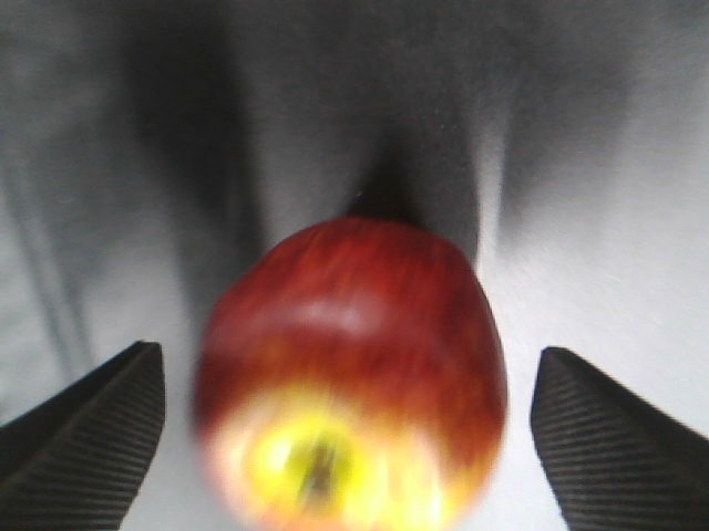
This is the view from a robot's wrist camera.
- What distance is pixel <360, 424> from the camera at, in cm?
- Close to 10.0 cm.
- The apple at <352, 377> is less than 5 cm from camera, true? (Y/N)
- N
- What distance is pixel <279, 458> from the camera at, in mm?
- I'd say 104 mm.
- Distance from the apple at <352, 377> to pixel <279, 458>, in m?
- Just about 0.022 m.
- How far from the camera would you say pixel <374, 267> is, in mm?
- Depth: 111 mm.
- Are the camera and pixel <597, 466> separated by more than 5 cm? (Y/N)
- Y
